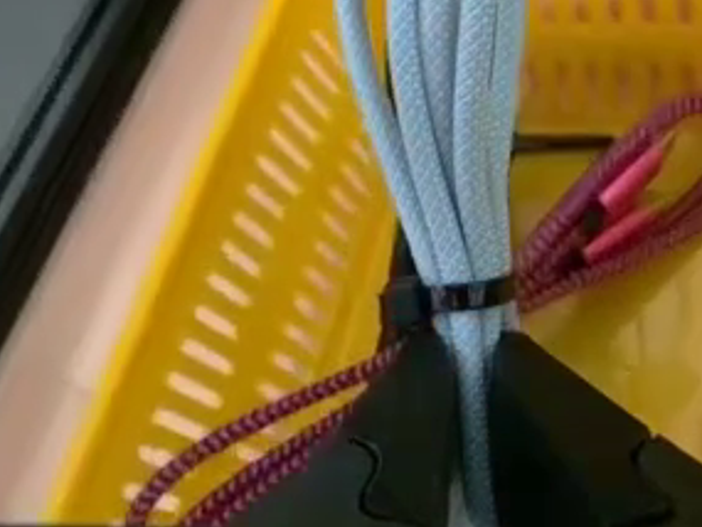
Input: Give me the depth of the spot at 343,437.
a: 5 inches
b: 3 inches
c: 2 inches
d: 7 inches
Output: b
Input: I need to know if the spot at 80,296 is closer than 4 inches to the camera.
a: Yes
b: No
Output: b
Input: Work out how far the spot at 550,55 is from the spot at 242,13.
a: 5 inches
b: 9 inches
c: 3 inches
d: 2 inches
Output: a
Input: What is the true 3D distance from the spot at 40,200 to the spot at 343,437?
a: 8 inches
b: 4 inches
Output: a
